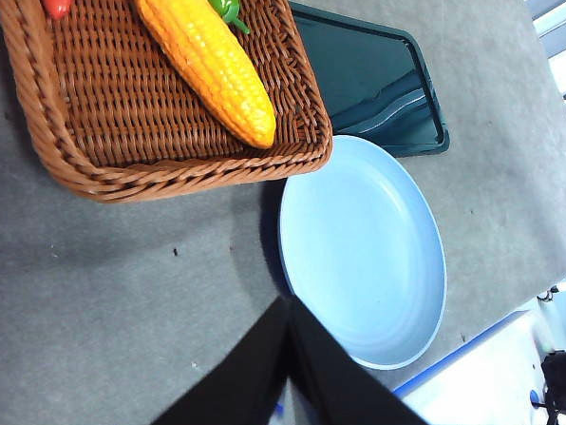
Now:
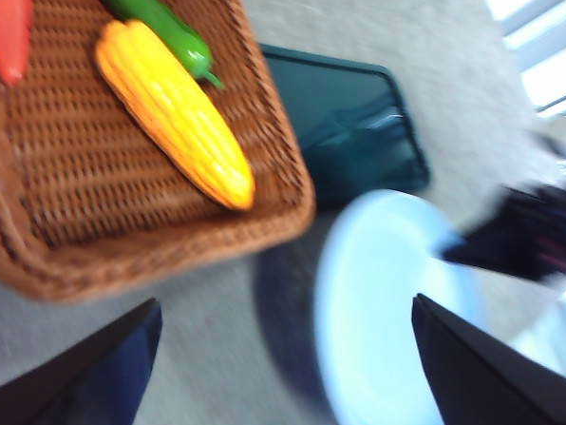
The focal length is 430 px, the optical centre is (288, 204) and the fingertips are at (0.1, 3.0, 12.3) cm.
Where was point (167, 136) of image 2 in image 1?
[199, 75]
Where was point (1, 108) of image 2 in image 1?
[48, 39]
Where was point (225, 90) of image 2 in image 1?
[253, 36]
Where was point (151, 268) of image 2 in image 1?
[185, 182]
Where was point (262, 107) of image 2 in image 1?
[287, 53]
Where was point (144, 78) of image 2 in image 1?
[180, 18]
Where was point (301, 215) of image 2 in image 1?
[319, 151]
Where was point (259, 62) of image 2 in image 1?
[285, 9]
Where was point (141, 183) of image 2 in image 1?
[174, 119]
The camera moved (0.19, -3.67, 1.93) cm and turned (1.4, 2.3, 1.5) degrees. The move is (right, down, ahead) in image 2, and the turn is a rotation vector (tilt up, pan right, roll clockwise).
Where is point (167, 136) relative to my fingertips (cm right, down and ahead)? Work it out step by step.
Same point in image 1: (199, 75)
Lens distortion: small
Corrected for the turn = (199, 75) rotated by (-1.4, -2.3, -1.5) degrees = (178, 88)
Shift in y = 88 − 136 = -48 px
Pixels from centre = 88 − 204 = -116 px
Depth = (focal length × move down − pixels from centre × move ahead) / shift = (430 × (-3.67) − (-116) × 1.93) / (-48) = (-1578.1 − (-223.88)) / (-48) = -1354.22 / (-48) = 28.2 cm
Right of the camera = (x − centre x) × depth / focal length = (167 − 288) × 28.2 / 430 = -7.9 cm
Down from the camera = (y − centre y) × depth / focal length = (136 − 204) × 28.2 / 430 = -4.5 cm
From the fingertips = (right, down, depth) − fingertips = (-7.9, -4.5, 28.2) − (0.1, 3.0, 12.3) = (-8.0, -7.5, 15.9) cm
If I closed now, would that point be between the fingertips? no
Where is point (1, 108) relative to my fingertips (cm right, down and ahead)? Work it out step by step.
Same point in image 1: (48, 39)
Lens distortion: small
Corrected for the turn = (48, 39) rotated by (-1.4, -2.3, -1.5) degrees = (23, 54)
Shift in y = 54 − 108 = -54 px
Pixels from centre = 54 − 204 = -150 px
Depth = (focal length × move down − pixels from centre × move ahead) / shift = (430 × (-3.67) − (-150) × 1.93) / (-54) = (-1578.1 − (-289.5)) / (-54) = -1288.6 / (-54) = 23.9 cm
Right of the camera ≈ -15.8 cm
Down from the camera ≈ -5.3 cm
From the fingertips = (right, down, depth) − fingertips = (-15.8, -5.3, 23.9) − (0.1, 3.0, 12.3) = (-15.9, -8.3, 11.6) cm
If I closed now, would that point be between the fingertips? no
